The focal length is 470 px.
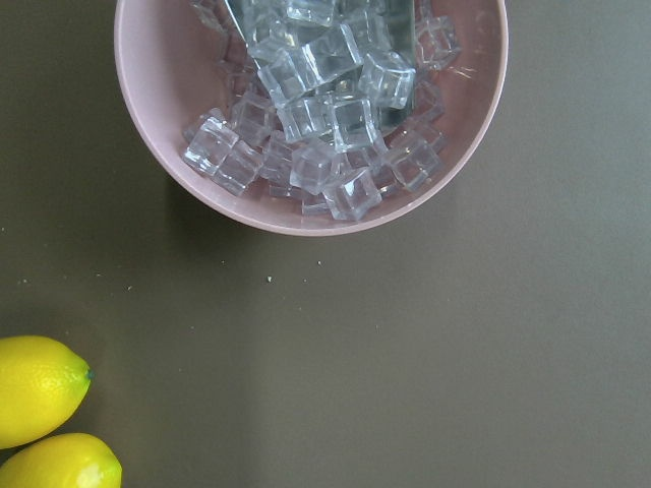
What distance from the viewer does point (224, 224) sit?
0.337 metres

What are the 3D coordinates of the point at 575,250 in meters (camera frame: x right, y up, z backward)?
(0.180, -0.006, -0.341)

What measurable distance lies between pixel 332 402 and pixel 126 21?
0.271 meters

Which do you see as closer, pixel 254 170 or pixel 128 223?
pixel 254 170

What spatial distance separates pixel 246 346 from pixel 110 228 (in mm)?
128

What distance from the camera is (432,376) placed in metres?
0.341

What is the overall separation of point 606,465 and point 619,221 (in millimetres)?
180

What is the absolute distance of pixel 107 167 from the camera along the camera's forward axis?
0.334 m

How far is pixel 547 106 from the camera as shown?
0.339 metres

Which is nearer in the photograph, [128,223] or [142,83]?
[142,83]

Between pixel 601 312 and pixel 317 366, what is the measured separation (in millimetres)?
210

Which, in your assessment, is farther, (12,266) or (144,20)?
(12,266)

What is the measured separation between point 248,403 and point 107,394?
101mm

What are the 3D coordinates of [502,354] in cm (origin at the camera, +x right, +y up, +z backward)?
(12.8, -8.1, -34.2)

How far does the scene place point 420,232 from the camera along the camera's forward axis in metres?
0.339

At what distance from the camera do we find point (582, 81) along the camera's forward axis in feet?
1.114

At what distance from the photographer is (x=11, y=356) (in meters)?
0.283

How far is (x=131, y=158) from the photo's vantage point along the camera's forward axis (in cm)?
33.5

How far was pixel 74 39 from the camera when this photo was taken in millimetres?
333

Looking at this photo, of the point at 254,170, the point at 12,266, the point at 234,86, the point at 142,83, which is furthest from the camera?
the point at 12,266

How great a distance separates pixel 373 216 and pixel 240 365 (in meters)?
0.161

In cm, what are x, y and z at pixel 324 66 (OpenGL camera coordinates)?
(-0.1, 9.2, -24.5)

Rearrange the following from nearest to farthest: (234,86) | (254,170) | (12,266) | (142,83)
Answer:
1. (142,83)
2. (254,170)
3. (234,86)
4. (12,266)
